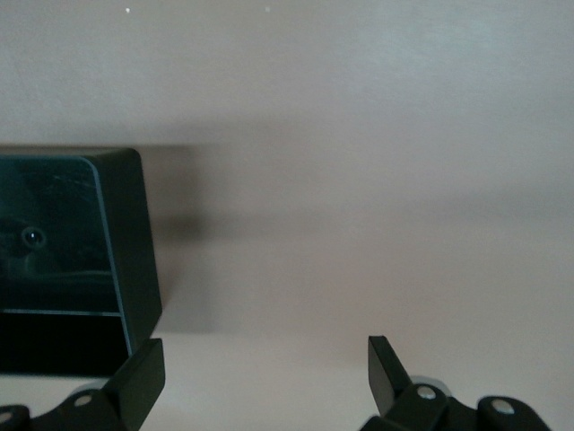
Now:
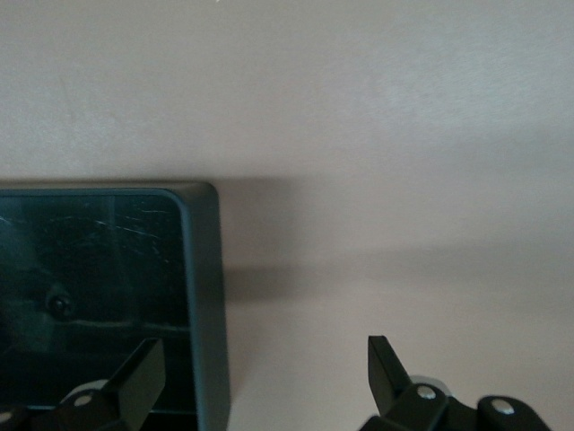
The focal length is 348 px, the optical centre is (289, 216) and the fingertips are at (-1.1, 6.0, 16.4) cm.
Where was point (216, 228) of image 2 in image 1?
[139, 183]
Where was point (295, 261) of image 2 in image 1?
[209, 213]
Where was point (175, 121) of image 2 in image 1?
[105, 103]
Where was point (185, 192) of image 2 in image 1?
[100, 159]
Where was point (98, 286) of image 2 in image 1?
[59, 224]
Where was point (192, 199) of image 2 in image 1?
[105, 165]
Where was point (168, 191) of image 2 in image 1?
[85, 157]
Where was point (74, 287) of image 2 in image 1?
[42, 224]
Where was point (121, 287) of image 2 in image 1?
[76, 224]
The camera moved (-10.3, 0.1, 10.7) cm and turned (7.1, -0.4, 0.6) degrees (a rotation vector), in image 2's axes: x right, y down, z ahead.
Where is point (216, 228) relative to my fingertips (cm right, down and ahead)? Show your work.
In image 1: (139, 183)
Lens distortion: small
With the camera's turn undone = (139, 183) rotated by (-7.1, 0.4, -0.6) degrees = (142, 228)
Disparity in x = 142 - 216 = -74 px
Pixels from centre = 142 - 289 = -147 px
Depth = (focal length * move right - pixels from centre * move ahead) / disparity = (348 * (-10.3) - (-147) * 10.7) / (-74) = (-3584.4 - (-1572.9)) / (-74) = -2011.5 / (-74) = 27.2 cm
Right of the camera = (x - centre x) * depth / focal length = (216 - 289) * 27.2 / 348 = -5.7 cm
Down from the camera = (y - centre y) * depth / focal length = (228 - 216) * 27.2 / 348 = 0.9 cm
From the fingertips = (right, down, depth) - fingertips = (-5.7, 0.9, 27.2) - (-1.1, 6.0, 16.4) = (-4.6, -5.1, 10.8) cm
Between the fingers? no
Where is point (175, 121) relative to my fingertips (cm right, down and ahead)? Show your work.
In image 1: (105, 103)
Lens distortion: small
With the camera's turn undone = (105, 103) rotated by (-7.1, 0.4, -0.6) degrees = (113, 151)
Disparity in x = 113 - 175 = -62 px
Pixels from centre = 113 - 289 = -176 px
Depth = (focal length * move right - pixels from centre * move ahead) / disparity = (348 * (-10.3) - (-176) * 10.7) / (-62) = (-3584.4 - (-1883.2)) / (-62) = -1701.2 / (-62) = 27.4 cm
Right of the camera = (x - centre x) * depth / focal length = (175 - 289) * 27.4 / 348 = -9.0 cm
Down from the camera = (y - centre y) * depth / focal length = (121 - 216) * 27.4 / 348 = -7.5 cm
From the fingertips = (right, down, depth) - fingertips = (-9.0, -7.5, 27.4) - (-1.1, 6.0, 16.4) = (-7.9, -13.5, 11.0) cm
Between the fingers? no
